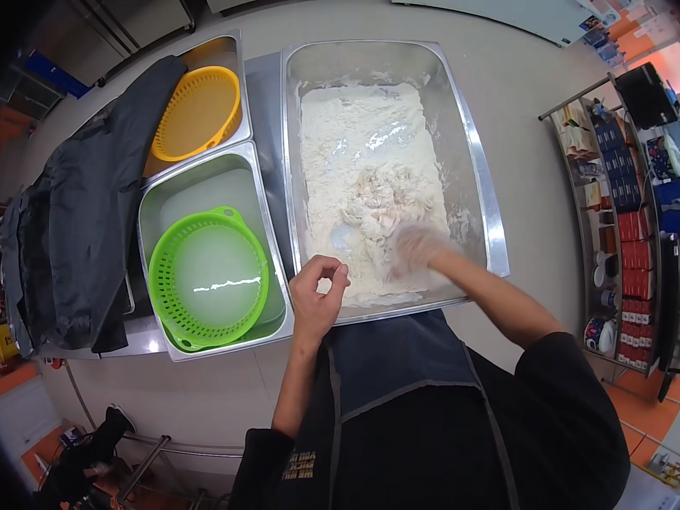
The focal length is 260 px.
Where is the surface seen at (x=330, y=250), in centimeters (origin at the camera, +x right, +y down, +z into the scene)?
(-1.8, -0.9, 52.5)

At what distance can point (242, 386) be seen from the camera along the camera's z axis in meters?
1.37

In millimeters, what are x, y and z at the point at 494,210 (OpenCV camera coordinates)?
(369, -110, 548)

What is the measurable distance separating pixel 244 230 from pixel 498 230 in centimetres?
55.4

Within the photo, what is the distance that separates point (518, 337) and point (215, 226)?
0.54 m

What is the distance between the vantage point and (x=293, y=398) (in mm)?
346

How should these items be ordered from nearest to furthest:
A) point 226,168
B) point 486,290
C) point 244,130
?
point 486,290 → point 244,130 → point 226,168

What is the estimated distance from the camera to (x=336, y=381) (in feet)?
0.95

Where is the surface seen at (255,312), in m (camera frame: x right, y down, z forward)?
(-0.143, 0.094, 0.417)

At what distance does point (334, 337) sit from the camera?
15.34 inches

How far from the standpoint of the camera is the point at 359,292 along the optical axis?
0.49m

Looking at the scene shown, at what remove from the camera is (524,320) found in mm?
288

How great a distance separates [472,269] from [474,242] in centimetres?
10.5

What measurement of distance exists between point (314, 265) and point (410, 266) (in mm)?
165

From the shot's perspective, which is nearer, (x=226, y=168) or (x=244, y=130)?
(x=244, y=130)

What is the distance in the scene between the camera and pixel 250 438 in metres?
0.31

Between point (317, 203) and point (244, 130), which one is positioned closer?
point (244, 130)

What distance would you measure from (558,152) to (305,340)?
221.4 centimetres

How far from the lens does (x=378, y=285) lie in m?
0.49

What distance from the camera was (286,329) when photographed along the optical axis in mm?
386

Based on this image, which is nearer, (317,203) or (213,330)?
(213,330)

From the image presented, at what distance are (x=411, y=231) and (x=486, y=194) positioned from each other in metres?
0.28

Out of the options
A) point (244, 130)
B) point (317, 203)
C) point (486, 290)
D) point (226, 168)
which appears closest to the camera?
point (486, 290)
